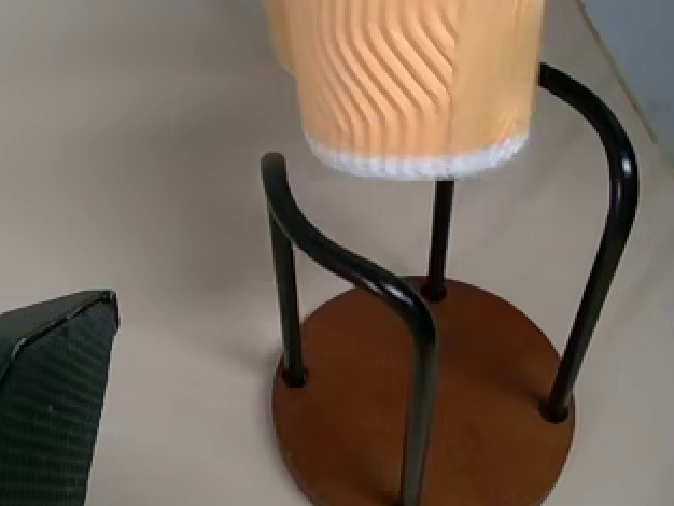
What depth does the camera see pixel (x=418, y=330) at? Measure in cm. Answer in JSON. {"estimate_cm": 19.5}
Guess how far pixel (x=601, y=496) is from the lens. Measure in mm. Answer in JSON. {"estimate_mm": 278}
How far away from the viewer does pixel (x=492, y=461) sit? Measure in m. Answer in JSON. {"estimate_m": 0.278}
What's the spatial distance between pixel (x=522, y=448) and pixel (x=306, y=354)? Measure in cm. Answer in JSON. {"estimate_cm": 8.2}
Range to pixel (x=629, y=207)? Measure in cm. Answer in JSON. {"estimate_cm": 22.2}
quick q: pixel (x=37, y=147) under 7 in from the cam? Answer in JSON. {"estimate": false}
